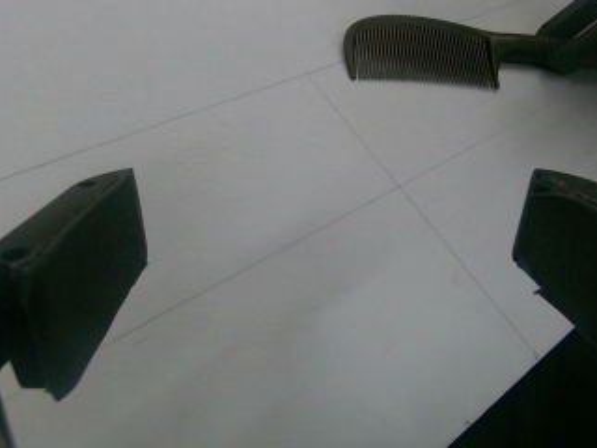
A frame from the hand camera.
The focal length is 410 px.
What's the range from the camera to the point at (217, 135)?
21.7 centimetres
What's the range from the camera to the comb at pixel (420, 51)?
27.6 centimetres
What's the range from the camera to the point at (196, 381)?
15.9 centimetres
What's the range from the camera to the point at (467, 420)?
17.0 centimetres
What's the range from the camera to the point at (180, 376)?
15.9 centimetres
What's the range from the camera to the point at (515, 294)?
20.2 centimetres
